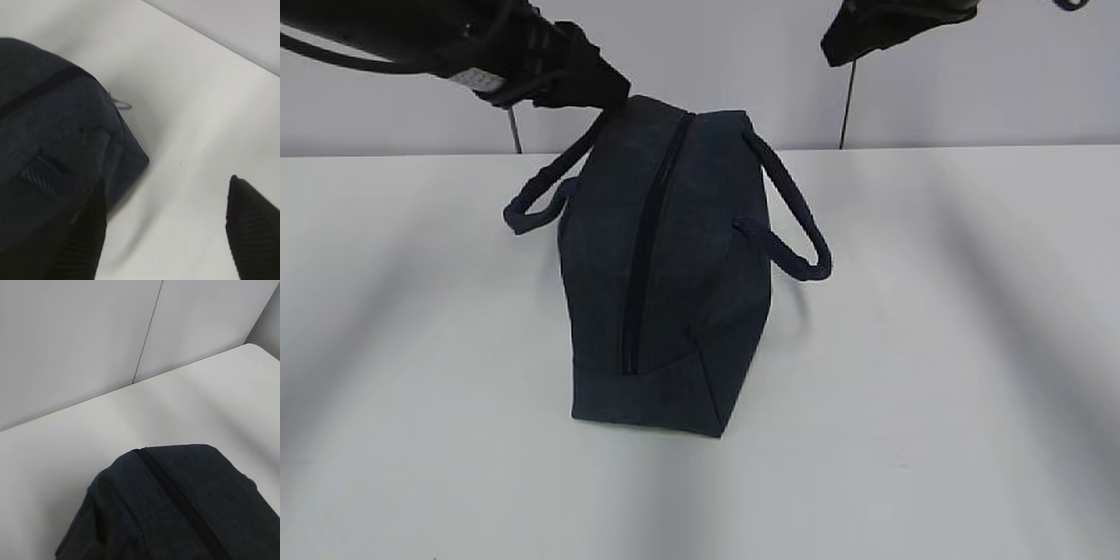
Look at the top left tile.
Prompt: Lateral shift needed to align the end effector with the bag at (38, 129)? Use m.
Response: Left: 0.086 metres.

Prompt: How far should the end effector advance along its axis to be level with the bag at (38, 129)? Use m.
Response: About 0.095 metres.

